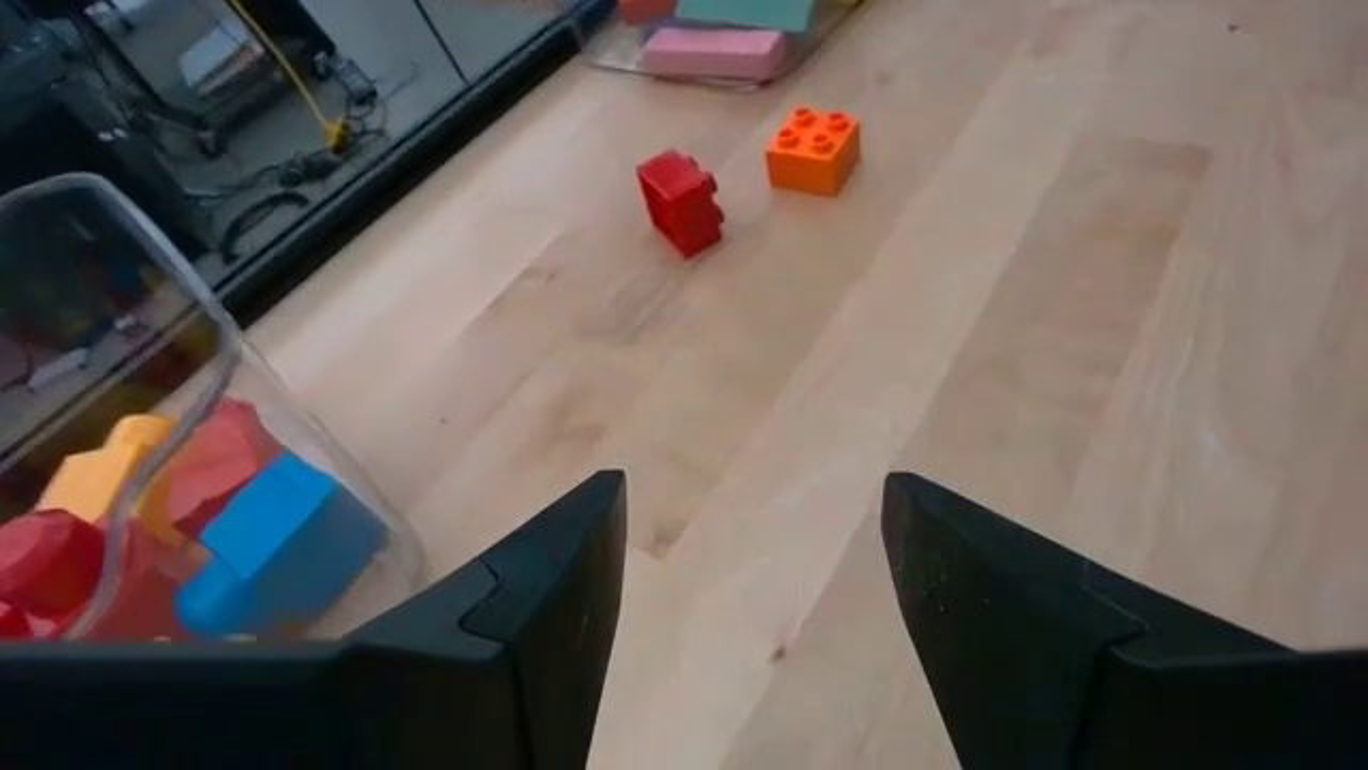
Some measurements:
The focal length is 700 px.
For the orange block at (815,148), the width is 4.1 centimetres.
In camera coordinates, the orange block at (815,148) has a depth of 29.3 centimetres.
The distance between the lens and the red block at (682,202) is 28.1 centimetres.
